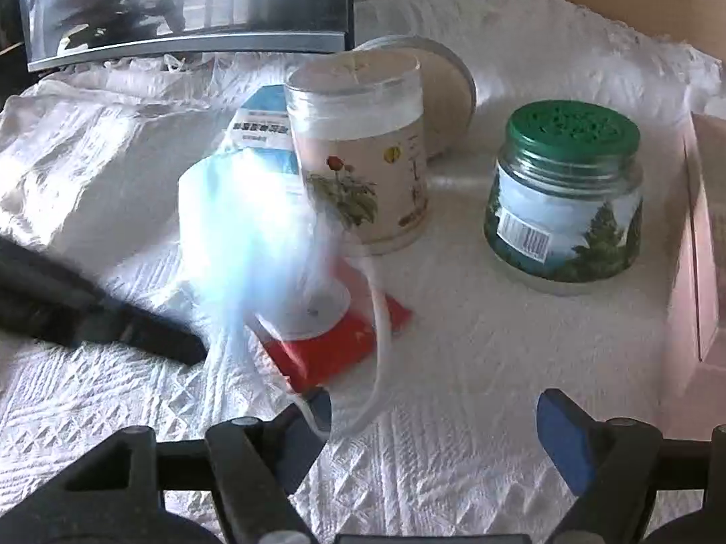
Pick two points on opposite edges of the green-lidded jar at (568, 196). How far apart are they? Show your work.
Actual span ≈ 7.3 cm
Edges: (492, 190), (642, 203)
Span in the image = sqrt((642 - 492)^2 + (203 - 190)^2) = 151 px
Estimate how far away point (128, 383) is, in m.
0.212
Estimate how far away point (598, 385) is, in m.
0.205
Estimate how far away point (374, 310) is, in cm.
24.3
